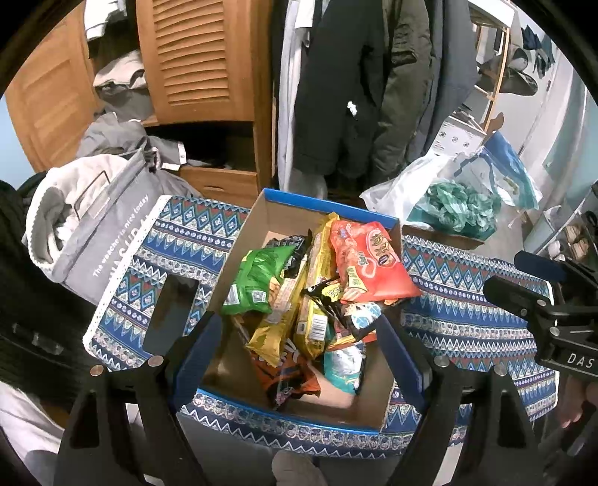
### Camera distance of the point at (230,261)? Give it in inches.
11.5 inches

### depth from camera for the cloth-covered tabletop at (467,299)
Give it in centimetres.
37.9 centimetres

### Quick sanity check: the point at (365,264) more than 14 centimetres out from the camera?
yep

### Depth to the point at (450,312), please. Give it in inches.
14.3 inches

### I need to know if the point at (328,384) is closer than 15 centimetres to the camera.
nope

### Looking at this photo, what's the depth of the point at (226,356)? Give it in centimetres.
31.0 centimetres

